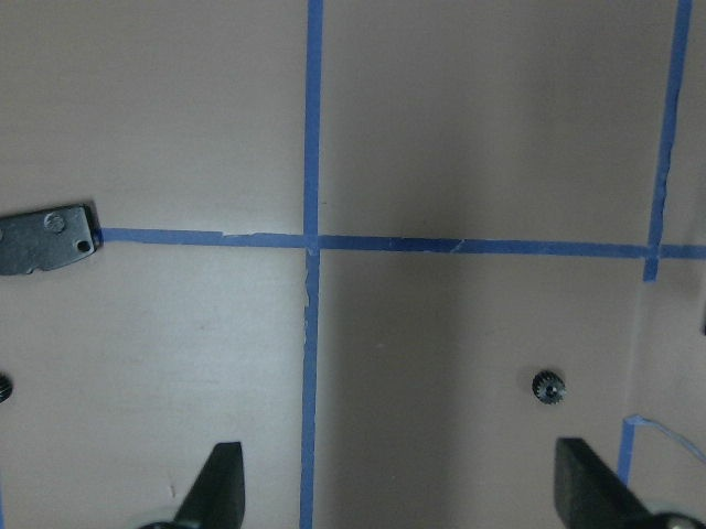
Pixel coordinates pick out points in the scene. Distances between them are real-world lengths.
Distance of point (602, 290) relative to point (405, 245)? 14.7 cm
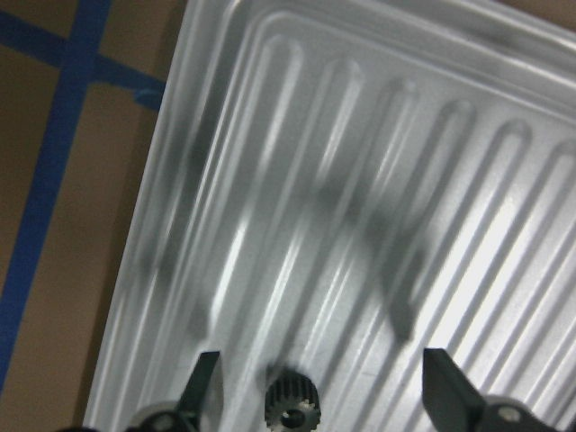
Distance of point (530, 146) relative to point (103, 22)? 14.5 cm
